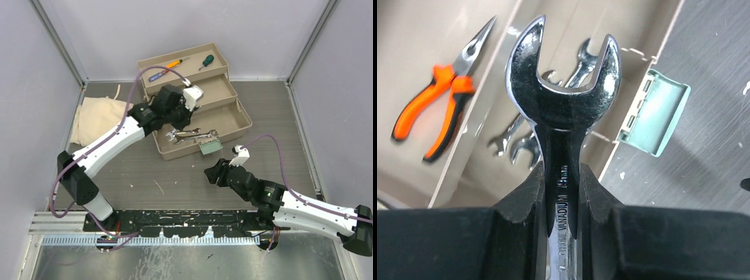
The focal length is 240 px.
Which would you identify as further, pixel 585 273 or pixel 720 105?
pixel 720 105

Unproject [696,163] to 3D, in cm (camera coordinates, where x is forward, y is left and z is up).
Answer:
(36.5, -20.2, -3.6)

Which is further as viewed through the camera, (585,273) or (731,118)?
(731,118)

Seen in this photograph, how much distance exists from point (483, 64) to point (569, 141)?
173 millimetres

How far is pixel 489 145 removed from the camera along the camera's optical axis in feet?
1.245

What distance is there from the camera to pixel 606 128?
11.60 inches

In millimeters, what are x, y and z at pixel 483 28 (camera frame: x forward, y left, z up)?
(239, 79, 111)

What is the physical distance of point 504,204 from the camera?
82 millimetres

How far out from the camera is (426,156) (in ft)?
0.827

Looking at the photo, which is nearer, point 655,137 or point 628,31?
point 655,137

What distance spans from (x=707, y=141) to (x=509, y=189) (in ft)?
1.021

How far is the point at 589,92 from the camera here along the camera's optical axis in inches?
4.06

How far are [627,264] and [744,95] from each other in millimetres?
428

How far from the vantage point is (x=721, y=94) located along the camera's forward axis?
36.2 centimetres

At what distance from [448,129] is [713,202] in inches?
14.93

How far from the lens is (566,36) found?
1.198 ft

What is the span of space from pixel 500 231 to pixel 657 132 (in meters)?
0.261

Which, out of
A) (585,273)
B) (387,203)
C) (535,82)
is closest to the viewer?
(585,273)

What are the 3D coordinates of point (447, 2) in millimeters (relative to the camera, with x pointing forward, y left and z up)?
(252, 121, 143)

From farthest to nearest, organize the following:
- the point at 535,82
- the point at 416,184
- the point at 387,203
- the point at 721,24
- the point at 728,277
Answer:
the point at 721,24, the point at 416,184, the point at 387,203, the point at 535,82, the point at 728,277

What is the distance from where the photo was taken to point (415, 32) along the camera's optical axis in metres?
0.251

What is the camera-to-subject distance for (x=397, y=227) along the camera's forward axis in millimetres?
33

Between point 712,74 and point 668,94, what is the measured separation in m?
0.145
